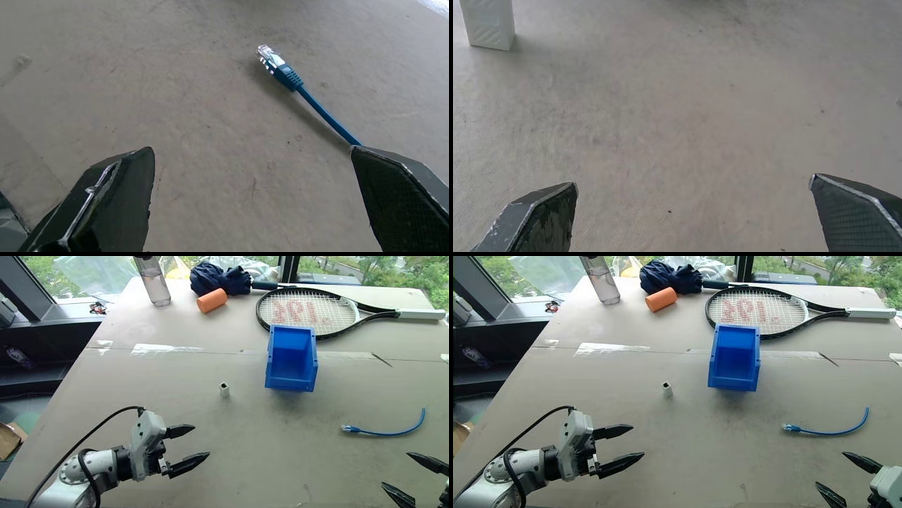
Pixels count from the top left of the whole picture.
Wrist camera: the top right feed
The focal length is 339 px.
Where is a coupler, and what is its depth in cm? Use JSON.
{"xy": [486, 7], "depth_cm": 15.6}
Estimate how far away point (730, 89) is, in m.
0.200
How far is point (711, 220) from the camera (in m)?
0.147
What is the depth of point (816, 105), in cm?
21.3
